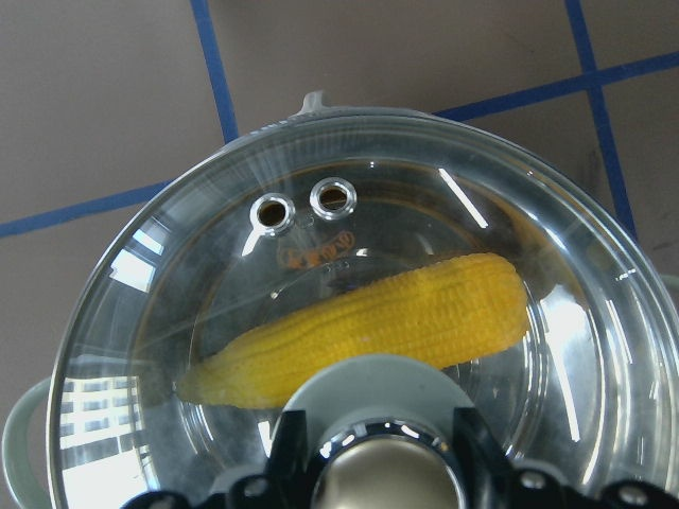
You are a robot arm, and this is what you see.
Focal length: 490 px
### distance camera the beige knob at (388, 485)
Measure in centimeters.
12.4

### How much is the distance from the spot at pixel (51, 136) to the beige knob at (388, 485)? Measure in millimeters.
314

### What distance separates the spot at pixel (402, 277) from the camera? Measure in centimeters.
23.5

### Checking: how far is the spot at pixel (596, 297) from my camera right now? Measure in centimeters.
20.2

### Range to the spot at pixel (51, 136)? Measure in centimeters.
32.0

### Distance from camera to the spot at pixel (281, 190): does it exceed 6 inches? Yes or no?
Yes

